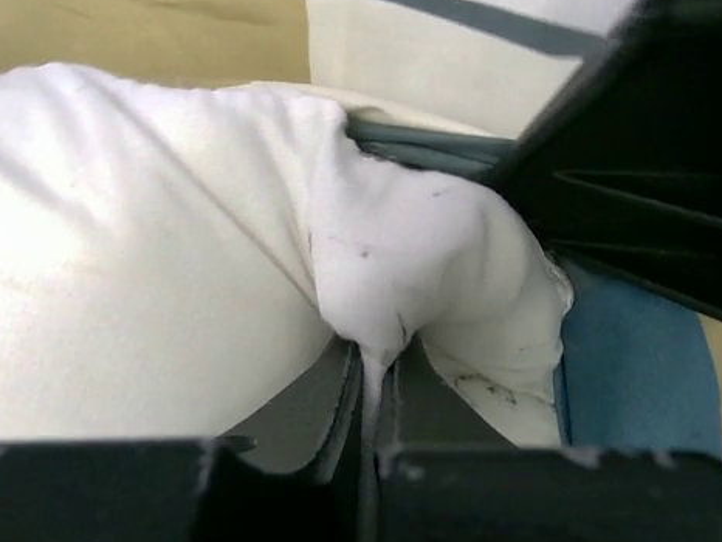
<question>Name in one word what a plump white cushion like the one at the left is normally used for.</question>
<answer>Sleeping</answer>
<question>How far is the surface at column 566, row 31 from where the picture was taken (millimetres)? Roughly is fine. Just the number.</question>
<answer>272</answer>
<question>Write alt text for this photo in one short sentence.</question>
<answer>A dark gripper pinches soft white fabric, with tan, cream and blue fabric behind it.</answer>
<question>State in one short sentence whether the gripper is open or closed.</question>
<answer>The gripper is nearly closed, with its fingers pinching a fold of white fabric.</answer>
